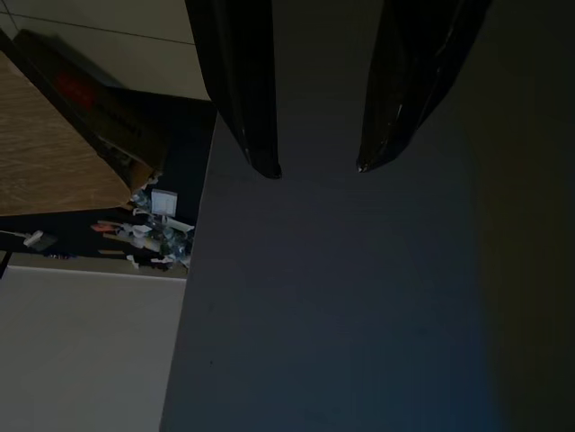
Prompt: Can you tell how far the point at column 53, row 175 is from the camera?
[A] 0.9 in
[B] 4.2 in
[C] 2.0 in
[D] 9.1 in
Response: [D]

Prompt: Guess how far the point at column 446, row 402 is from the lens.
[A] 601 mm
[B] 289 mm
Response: [B]

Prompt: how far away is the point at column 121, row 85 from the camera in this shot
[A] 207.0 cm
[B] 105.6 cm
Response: [B]

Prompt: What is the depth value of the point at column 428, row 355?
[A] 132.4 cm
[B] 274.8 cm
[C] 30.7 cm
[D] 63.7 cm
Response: [C]

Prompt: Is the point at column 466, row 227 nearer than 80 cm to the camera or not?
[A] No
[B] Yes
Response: [B]

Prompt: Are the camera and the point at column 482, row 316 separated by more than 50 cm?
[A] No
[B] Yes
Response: [A]

